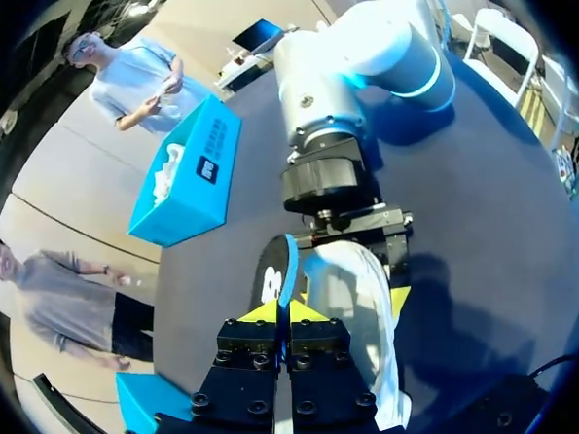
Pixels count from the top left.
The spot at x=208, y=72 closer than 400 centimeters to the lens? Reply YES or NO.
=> YES.
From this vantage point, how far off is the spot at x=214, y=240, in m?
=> Roughly 0.425 meters from the viewpoint.
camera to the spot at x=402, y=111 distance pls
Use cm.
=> The depth is 28.6 centimeters.
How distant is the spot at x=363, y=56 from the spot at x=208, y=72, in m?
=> Around 2.640 meters.
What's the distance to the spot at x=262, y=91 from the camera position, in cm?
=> Looks like 61.9 centimeters.
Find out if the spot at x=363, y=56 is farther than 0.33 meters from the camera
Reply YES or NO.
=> NO.
